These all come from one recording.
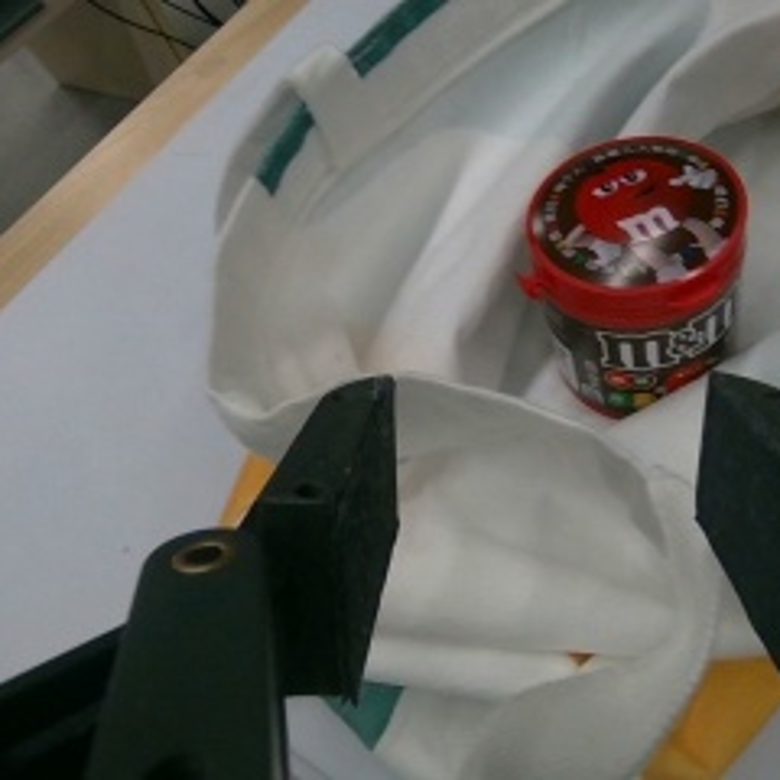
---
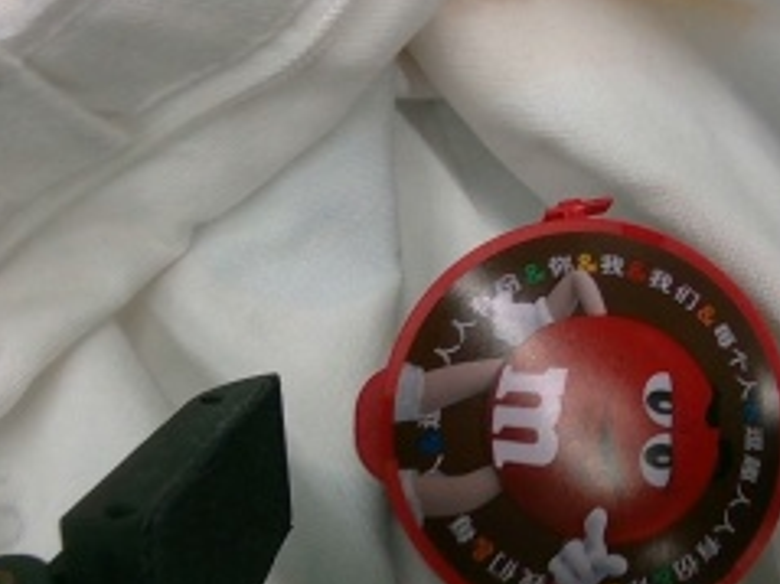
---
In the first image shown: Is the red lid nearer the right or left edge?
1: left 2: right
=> 2
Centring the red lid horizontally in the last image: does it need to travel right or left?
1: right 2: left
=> 2
